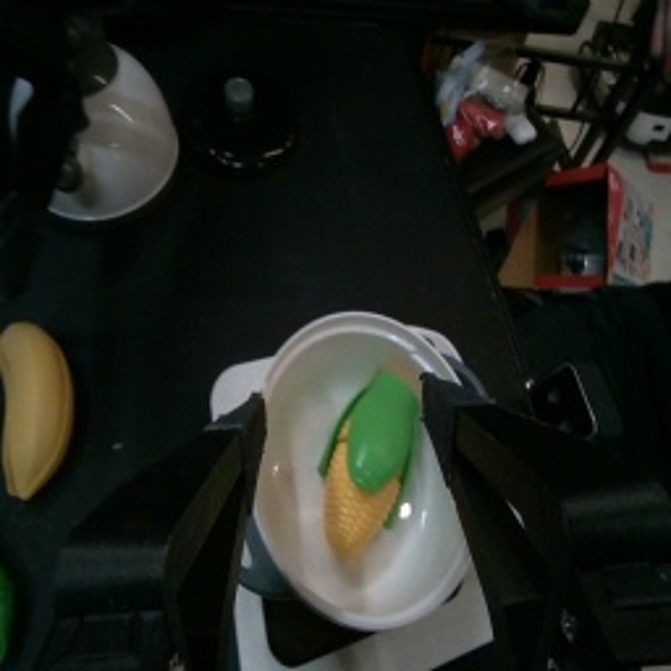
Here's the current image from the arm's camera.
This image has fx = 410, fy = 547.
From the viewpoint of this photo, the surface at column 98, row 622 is 6.9 centimeters away.
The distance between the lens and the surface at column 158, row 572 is 6.9 centimeters.
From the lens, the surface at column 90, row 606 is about 6.9 centimeters away.
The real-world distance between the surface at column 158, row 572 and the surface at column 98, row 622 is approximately 1.2 centimeters.
